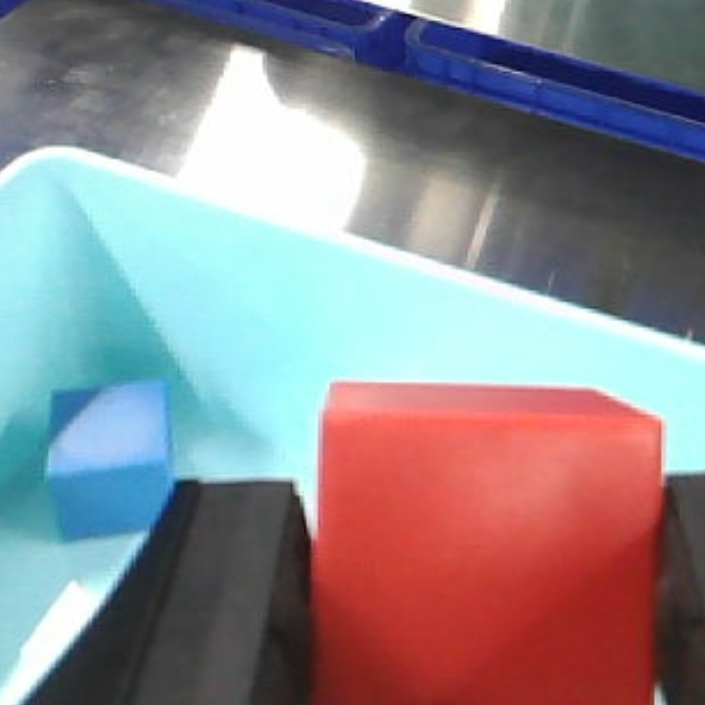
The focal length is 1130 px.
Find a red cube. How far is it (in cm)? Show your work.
Position in the image: (487, 521)
Opposite edges: (312, 574), (655, 574)
Size in pixels = 655 − 312 = 343 px
True size ≈ 3.3 cm
Distance from the camera = focal length × true size / size in pixels = 1130 × 3.3 / 343 = 10.9 cm
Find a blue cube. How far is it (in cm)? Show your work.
Position in the image: (109, 471)
Opposite edges: (103, 388), (114, 533)
Size in pixels = √((114 − 103)² + (533 − 388)²) = 145 px
True size ≈ 4.6 cm
Distance from the camera = focal length × true size / size in pixels = 1130 × 4.6 / 145 = 35.8 cm
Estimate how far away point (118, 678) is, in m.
0.082
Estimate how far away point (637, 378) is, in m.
0.323
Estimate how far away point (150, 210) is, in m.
0.354
